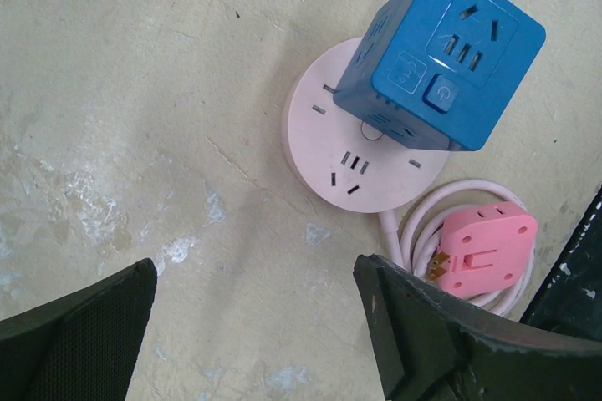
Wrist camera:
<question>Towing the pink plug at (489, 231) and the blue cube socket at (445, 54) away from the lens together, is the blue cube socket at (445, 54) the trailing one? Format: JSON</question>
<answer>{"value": "yes"}</answer>
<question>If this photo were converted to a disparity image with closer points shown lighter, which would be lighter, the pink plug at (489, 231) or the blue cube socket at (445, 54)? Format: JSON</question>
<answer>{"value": "the blue cube socket"}</answer>
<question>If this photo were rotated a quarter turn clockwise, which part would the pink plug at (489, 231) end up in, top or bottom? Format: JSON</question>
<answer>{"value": "bottom"}</answer>
